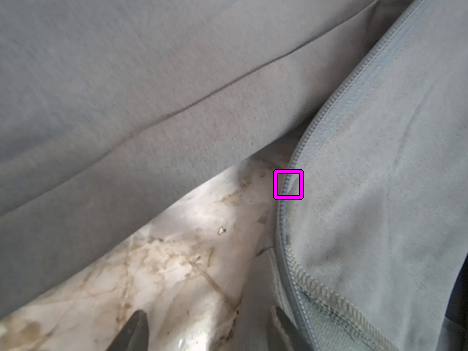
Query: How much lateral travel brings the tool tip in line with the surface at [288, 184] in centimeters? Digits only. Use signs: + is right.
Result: +3.8
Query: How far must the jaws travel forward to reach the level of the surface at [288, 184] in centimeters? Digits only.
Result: 3.5
